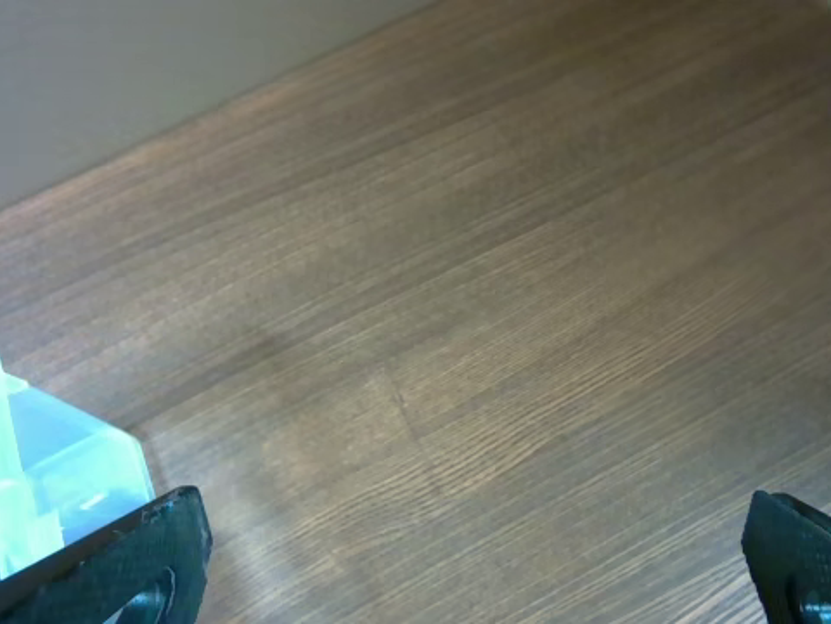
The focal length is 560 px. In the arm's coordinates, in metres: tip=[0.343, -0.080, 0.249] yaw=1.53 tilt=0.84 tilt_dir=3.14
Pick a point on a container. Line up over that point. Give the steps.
Container: pixel (7, 435)
Going straight down, the gripper lands at: (506, 544)
Gap right in the picture ≈ -0.210 m
Gap up in the picture ≈ 0.036 m
Picture right, in the arm's axes = (cos(yaw), sin(yaw)) = (cos(1.53), sin(1.53)) = (0.041, 0.999)
Picture up, in the arm's axes = (-sin(yaw), cos(yaw)) = (-0.999, 0.041)
Move = gap right × picture right + gap up × picture up = -0.210 × (0.041, 0.999) + 0.036 × (-0.999, 0.041) = (-0.045, -0.208) m
Goal = tip + move = (0.343, -0.080) + (-0.045, -0.208) = (0.298, -0.288) m
Length of the move = √((-0.045)² + (-0.208)²) = 0.213 m
Lined up to begin with (within 0.02 m)? 0.213 ≥ 0.02, so no
